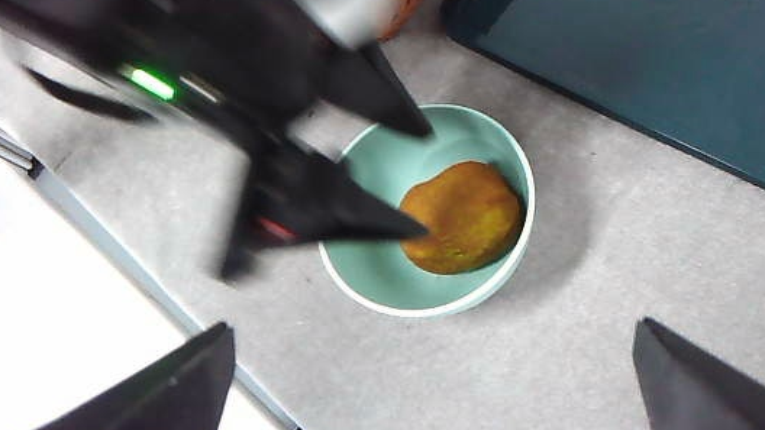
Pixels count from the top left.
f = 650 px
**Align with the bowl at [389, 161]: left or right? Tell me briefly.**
Left for the bowl.

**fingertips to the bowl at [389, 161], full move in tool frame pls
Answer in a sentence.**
Shift 2.8 centimetres left, 5.7 centimetres down and 26.8 centimetres forward.

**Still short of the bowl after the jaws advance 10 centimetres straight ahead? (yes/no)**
Yes.

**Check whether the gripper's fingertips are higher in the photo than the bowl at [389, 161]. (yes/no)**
No.

